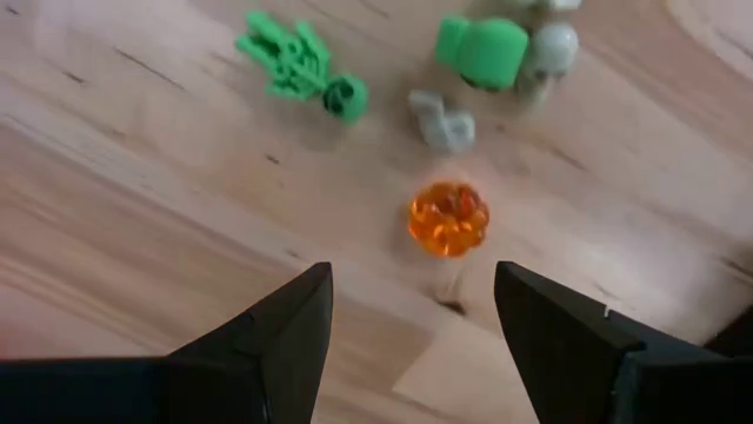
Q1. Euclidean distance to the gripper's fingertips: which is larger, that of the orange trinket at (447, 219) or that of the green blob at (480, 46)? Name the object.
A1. The green blob.

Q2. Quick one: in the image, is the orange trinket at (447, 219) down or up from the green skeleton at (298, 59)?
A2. Down.

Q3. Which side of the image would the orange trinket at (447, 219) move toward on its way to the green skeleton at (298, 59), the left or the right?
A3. Left.

